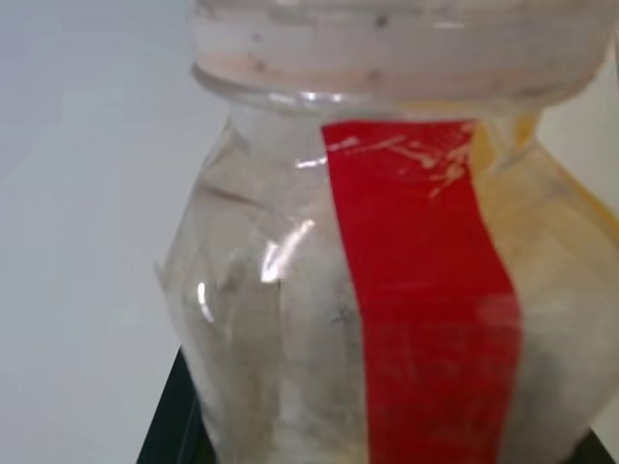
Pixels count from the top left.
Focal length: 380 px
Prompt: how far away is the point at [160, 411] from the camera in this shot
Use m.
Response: 0.060 m from the camera.

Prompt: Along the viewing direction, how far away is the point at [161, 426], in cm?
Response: 6.2 cm or so.

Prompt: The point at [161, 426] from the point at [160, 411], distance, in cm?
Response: They're about 0.4 cm apart.

